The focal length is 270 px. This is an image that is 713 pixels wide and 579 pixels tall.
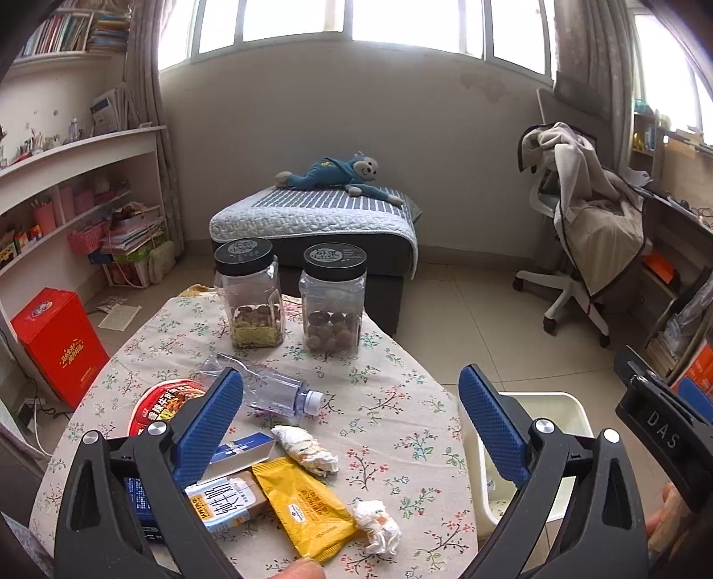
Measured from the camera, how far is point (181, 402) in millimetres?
262

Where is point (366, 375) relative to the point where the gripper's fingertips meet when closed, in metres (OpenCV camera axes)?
(0.023, 0.086, 0.271)

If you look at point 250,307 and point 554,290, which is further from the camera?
point 554,290

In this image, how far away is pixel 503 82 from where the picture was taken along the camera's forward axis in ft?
2.678

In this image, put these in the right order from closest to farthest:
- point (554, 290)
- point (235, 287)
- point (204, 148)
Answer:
1. point (235, 287)
2. point (204, 148)
3. point (554, 290)

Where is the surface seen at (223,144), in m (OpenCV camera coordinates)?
(-0.595, -0.703, 1.039)

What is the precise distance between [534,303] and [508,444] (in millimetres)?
1257

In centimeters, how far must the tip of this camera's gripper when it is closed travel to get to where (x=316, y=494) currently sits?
21.1

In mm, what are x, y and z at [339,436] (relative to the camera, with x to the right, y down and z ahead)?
(-14, 178, 316)

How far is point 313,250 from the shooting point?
407 mm

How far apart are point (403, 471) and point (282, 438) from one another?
0.149m

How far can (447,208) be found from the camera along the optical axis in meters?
1.182

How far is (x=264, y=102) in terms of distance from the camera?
0.943 meters

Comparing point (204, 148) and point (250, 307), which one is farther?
point (204, 148)

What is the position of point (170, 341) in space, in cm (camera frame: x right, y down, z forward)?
(-33.6, 8.7, 42.8)

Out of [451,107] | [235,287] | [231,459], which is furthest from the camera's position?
[451,107]

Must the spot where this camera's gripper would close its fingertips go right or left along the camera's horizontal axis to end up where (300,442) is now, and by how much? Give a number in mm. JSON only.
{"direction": "left", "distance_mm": 57}

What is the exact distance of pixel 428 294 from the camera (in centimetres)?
108.4

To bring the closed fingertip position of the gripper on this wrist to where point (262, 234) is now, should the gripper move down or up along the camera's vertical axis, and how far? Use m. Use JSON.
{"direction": "up", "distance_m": 0.190}

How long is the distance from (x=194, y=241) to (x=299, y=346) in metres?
1.193

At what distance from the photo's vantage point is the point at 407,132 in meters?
1.009

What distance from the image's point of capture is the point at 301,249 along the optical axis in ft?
2.203

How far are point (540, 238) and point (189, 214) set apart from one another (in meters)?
1.865

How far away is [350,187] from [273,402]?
72.5 cm

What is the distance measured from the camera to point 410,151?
3.459 ft

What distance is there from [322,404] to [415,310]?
0.697 m

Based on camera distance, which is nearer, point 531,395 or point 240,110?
point 531,395
